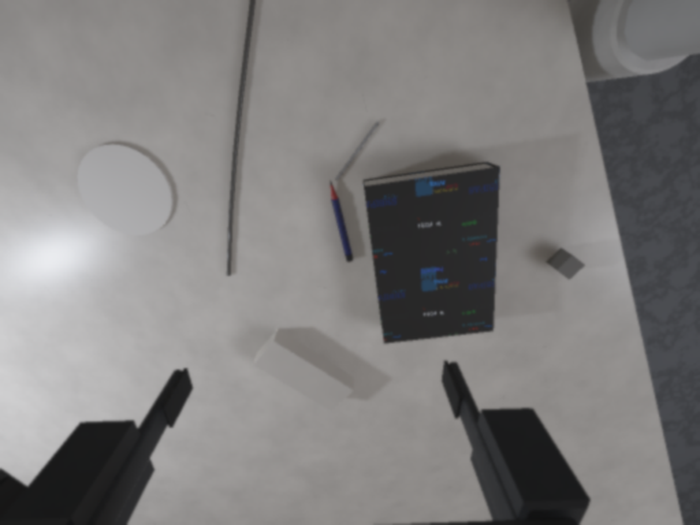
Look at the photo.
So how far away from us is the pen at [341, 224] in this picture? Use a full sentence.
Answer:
The image puts the pen at [341, 224] at a depth of 378 mm.
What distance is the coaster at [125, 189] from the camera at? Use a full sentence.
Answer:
The estimated depth of the coaster at [125, 189] from the camera is 367 mm.
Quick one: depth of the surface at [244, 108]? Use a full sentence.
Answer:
Relative to the camera, the surface at [244, 108] sits at a depth of 337 mm.
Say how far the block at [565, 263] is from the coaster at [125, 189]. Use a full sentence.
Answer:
The estimated distance from the coaster at [125, 189] to the block at [565, 263] is 501 mm.
